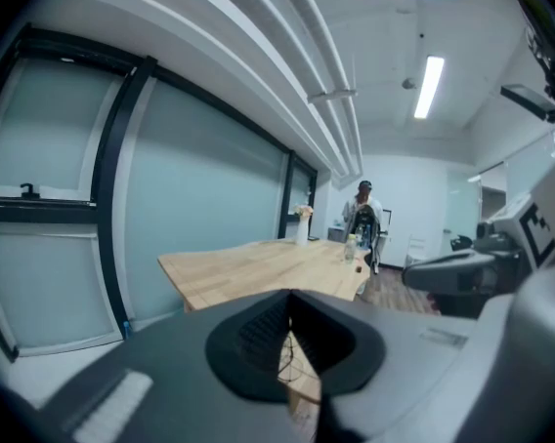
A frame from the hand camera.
depth offset point column 283, row 246 relative to the table seen at column 256, row 266:
1.5 feet.
depth gap point column 405, row 250 vs point column 264, row 215:
2.7 feet.
point column 384, row 222 camera depth:
8.3 feet.
point column 205, row 288 to the table seen at column 256, row 266 straight line:
0.9 feet.
depth of point column 305, row 169:
7.9 feet.
